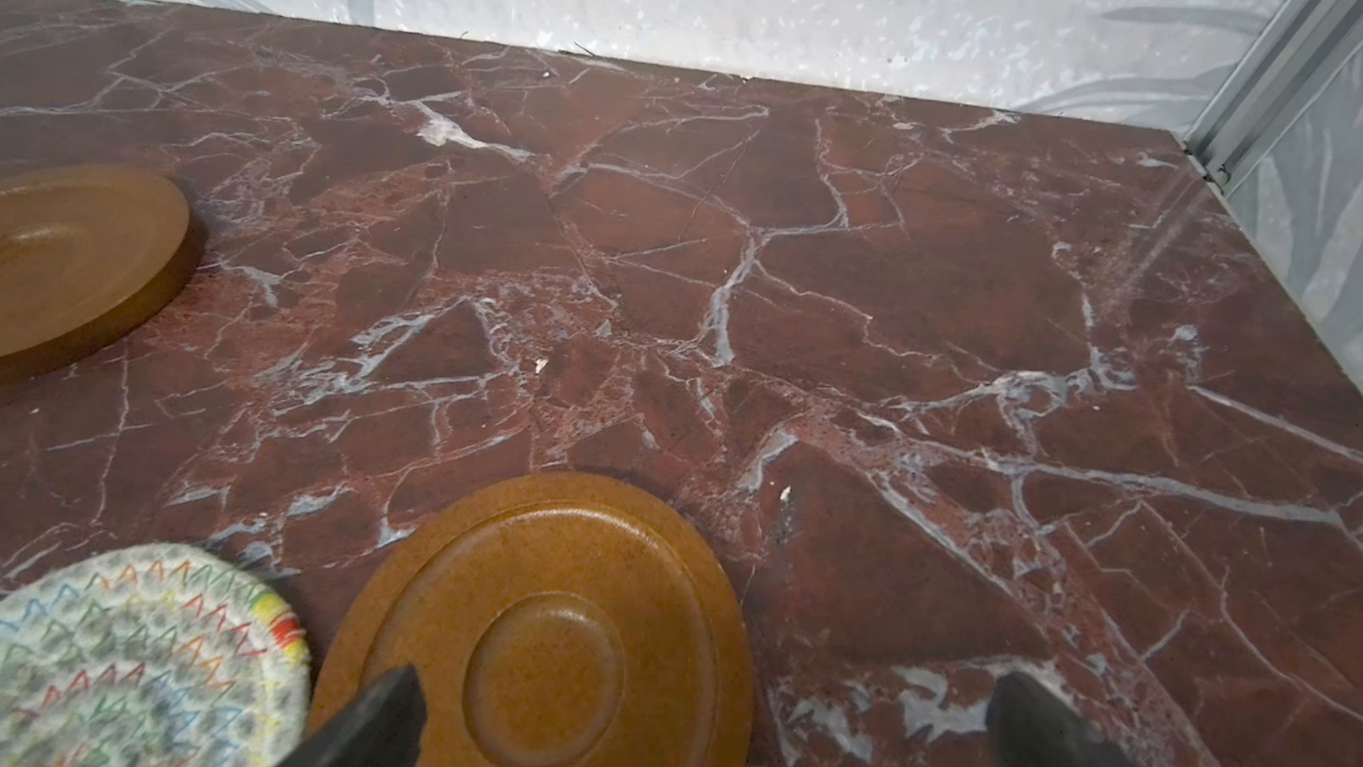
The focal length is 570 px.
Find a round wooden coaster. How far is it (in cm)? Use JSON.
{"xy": [557, 607], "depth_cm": 16.2}
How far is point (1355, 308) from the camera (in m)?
0.318
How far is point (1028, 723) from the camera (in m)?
0.083
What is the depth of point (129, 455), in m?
0.186
